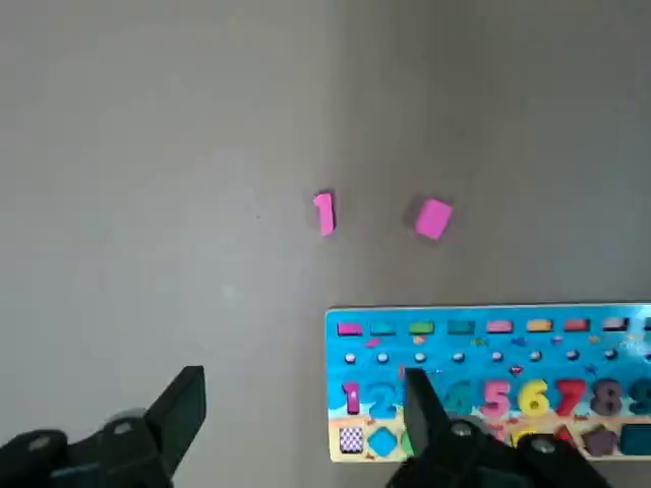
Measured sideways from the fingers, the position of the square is 10 cm to the right.
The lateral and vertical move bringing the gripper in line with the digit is 0 cm to the right and 6 cm up.
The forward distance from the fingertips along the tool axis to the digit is 21 cm.
